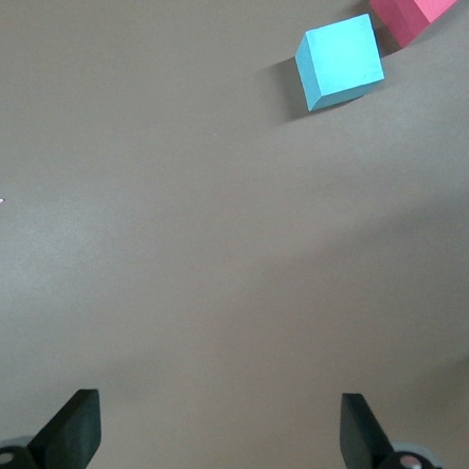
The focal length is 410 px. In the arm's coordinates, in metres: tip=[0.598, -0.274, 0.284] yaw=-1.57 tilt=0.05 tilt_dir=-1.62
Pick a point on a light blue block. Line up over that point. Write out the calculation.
Light blue block: pixel (339, 62)
Where the gripper would land: (224, 291)
Gap right in the picture: about 0.111 m
Gap up in the picture: about 0.219 m
Picture right, in the arm's axes = (cos(yaw), sin(yaw)) = (cos(-1.57), sin(-1.57)) = (0.001, -1.000)
Picture up, in the arm's axes = (-sin(yaw), cos(yaw)) = (1.000, 0.001)
Move = gap right * picture right + gap up * picture up = 0.111 * (0.001, -1.000) + 0.219 * (1.000, 0.001) = (0.219, -0.111) m
Goal = tip + move = (0.598, -0.274) + (0.219, -0.111) = (0.817, -0.385) m
Distance to move = sqrt(0.219^2 + (-0.111)^2) = 0.246 m
Lined up before moving (within 0.02 m)? 0.246 >= 0.02, so no
